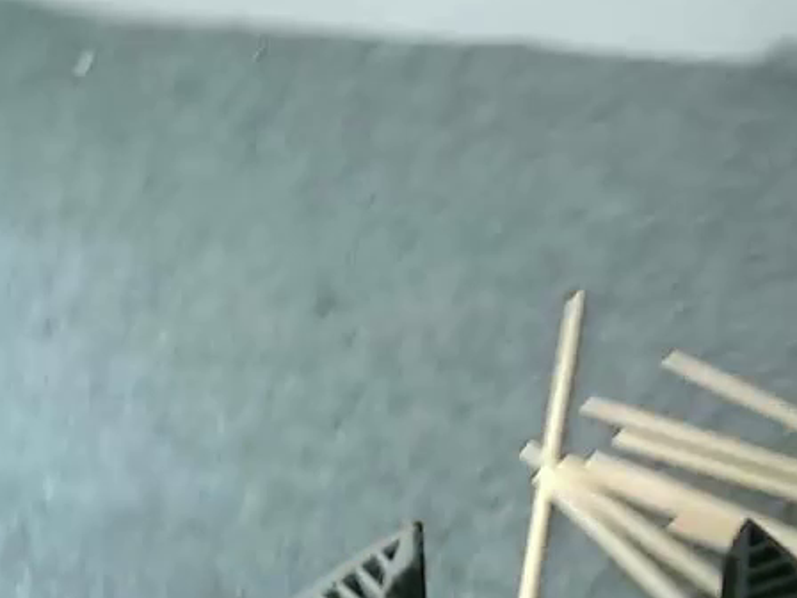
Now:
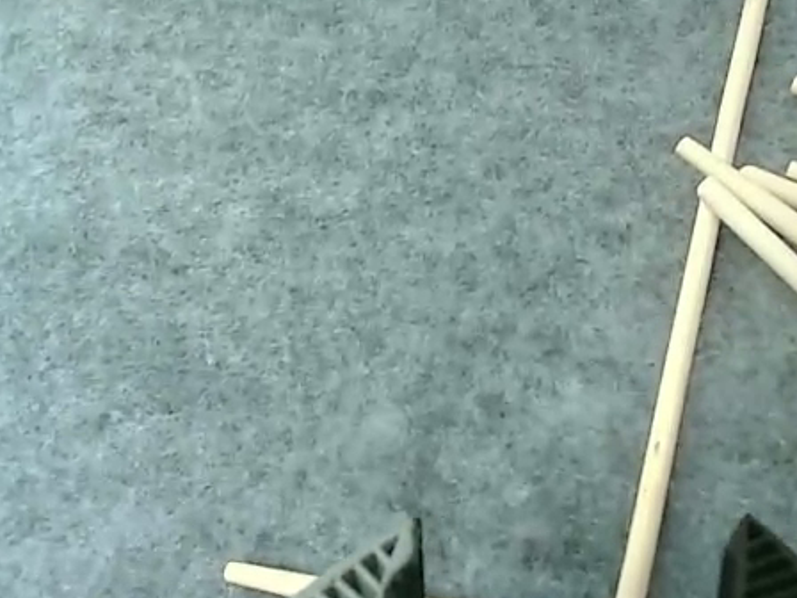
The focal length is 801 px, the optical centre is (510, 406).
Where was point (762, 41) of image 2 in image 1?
[573, 378]
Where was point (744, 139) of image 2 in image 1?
[563, 443]
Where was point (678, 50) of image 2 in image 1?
[524, 386]
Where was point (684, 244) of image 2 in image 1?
[531, 505]
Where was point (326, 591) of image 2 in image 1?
on the gripper
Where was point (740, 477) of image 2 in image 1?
out of view
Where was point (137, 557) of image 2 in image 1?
out of view
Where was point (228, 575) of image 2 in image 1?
out of view
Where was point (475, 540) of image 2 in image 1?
out of view
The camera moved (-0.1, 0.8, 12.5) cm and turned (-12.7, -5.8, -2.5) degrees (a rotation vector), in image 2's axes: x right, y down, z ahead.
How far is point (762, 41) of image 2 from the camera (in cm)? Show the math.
Match in image 1: (573, 378)
Lens distortion: small
Without the rotation = (573, 378) rotated by (12.7, 5.8, 2.5) degrees = (665, 199)
Disparity in y = 199 - 41 = 158 px
Pixels from centre = 199 - 406 = -207 px
Depth = (focal length * move down - pixels from centre * move ahead) / disparity = (801 * 0.8 - (-207) * 12.5) / 158 = (640.8 - (-2587.5)) / 158 = 3228.3 / 158 = 20.4 cm
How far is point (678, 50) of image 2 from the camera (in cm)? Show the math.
Match in image 1: (524, 386)
Lens distortion: small
Without the rotation = (524, 386) rotated by (12.7, 5.8, 2.5) degrees = (612, 206)
Disparity in y = 206 - 50 = 156 px
Pixels from centre = 206 - 406 = -200 px
Depth = (focal length * move down - pixels from centre * move ahead) / disparity = (801 * 0.8 - (-200) * 12.5) / 156 = (640.8 - (-2500)) / 156 = 3140.8 / 156 = 20.1 cm
